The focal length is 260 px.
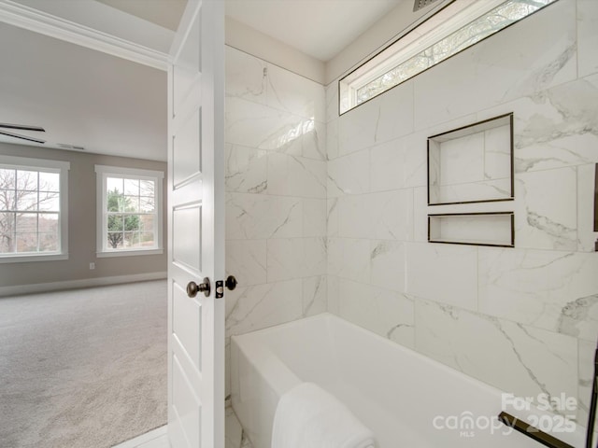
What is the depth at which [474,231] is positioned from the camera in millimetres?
1285

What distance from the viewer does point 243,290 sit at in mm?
1729

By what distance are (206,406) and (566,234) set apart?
1513 millimetres

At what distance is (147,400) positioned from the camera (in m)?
1.81

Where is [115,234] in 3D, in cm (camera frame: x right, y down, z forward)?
(-374, 22, 521)

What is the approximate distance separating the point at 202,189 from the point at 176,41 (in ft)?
2.95

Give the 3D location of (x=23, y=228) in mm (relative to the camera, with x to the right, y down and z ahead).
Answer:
(-4748, 73, 4414)

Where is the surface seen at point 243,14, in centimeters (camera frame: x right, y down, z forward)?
(-36, -137, 167)

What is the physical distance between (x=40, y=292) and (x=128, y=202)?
2.08 m

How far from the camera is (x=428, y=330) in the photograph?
1438mm

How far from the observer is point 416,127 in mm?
1483

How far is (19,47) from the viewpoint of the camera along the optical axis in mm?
2037

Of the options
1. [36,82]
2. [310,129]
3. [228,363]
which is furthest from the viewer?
[36,82]

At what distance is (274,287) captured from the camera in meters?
1.86

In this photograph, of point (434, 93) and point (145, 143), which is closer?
point (434, 93)

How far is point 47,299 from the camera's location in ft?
13.3

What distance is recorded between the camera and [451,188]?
1.36 meters

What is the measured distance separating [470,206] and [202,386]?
56.8 inches

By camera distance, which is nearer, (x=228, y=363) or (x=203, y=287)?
(x=203, y=287)

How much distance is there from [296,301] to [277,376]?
2.54 ft

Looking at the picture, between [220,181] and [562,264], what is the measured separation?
1.34 metres

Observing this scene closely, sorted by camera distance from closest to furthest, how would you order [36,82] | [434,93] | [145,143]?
[434,93], [36,82], [145,143]

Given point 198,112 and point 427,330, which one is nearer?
point 198,112
